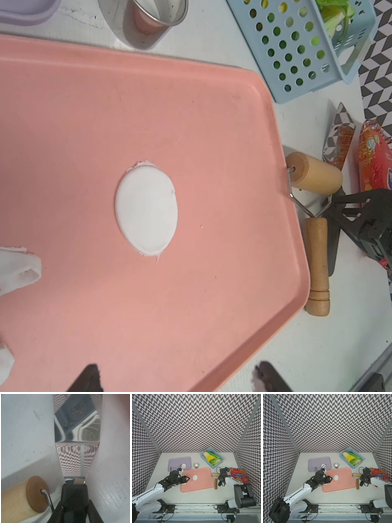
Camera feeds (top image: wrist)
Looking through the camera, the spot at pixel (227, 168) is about 31.6 centimetres away.
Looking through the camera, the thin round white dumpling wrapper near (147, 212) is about 23.1 centimetres away.
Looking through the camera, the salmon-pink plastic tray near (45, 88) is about 18.5 centimetres away.
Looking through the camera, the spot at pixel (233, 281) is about 29.7 centimetres away.
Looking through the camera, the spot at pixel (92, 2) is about 22.7 centimetres away.
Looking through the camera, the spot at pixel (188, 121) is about 28.6 centimetres away.
